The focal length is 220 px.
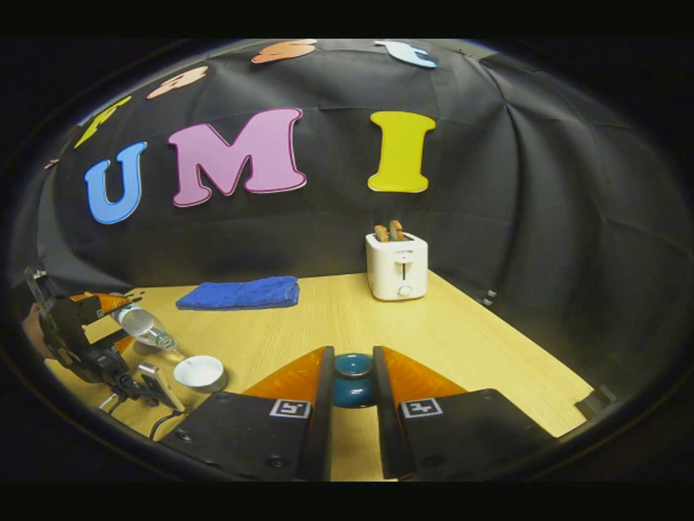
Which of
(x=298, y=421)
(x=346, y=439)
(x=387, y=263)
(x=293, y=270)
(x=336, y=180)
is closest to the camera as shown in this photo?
(x=298, y=421)

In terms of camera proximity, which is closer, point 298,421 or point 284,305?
point 298,421

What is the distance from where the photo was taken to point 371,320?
1.247ft

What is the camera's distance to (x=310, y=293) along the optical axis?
0.511 meters

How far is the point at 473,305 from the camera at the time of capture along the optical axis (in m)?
0.396

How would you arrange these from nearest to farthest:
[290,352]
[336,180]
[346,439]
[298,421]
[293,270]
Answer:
1. [298,421]
2. [346,439]
3. [290,352]
4. [336,180]
5. [293,270]

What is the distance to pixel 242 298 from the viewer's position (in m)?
0.471

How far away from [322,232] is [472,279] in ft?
1.550

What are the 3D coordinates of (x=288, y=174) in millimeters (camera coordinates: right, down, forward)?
(-135, -226, 454)

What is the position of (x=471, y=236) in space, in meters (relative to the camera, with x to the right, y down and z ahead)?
(0.351, -0.085, 0.542)

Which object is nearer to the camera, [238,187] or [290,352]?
[290,352]

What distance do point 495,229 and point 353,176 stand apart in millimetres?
431

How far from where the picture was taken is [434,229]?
556mm

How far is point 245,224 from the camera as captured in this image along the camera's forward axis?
0.509 m

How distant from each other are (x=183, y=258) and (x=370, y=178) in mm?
598

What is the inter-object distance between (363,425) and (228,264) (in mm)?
567

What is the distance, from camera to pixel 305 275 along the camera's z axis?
1.982 ft

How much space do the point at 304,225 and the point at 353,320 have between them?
28.9cm

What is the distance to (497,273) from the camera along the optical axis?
1.854ft

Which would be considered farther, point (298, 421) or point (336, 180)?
point (336, 180)

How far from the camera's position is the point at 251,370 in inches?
10.01

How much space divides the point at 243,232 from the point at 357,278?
33.5cm

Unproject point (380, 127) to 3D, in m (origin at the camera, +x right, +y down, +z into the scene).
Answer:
(0.075, -0.355, 0.408)
